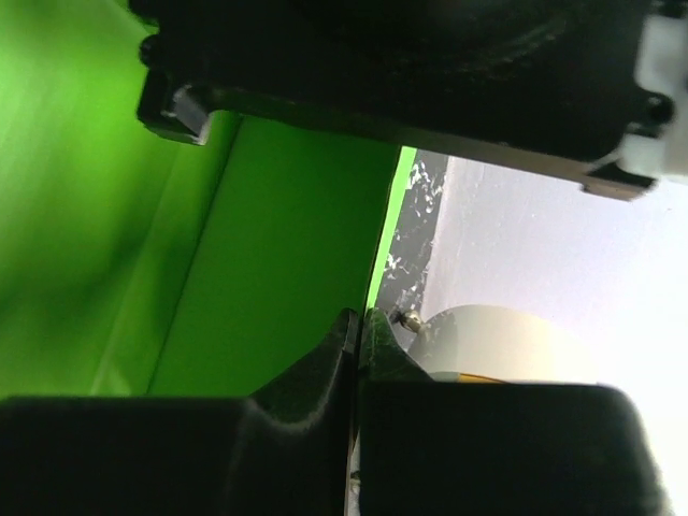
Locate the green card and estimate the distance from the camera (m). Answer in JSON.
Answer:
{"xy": [283, 248], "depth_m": 0.174}

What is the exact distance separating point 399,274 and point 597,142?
0.456m

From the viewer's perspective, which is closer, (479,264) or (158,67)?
(158,67)

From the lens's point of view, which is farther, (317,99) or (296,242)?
(296,242)

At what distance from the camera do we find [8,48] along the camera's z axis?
0.114 m

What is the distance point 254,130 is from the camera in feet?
0.614

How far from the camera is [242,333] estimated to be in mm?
173

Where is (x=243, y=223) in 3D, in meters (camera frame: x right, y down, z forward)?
(-0.038, -0.013, 0.182)

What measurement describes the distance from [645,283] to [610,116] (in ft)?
2.102

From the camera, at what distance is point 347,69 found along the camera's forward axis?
0.071 metres

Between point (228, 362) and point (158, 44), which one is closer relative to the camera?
point (158, 44)

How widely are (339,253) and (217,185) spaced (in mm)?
62

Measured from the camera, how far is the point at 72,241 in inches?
5.49

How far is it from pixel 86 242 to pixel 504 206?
582 mm

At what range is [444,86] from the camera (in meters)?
0.068

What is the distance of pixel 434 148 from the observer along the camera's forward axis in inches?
3.01

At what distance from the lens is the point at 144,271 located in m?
0.168

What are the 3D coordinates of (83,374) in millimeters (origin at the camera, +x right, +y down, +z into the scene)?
(-83, 37, 155)
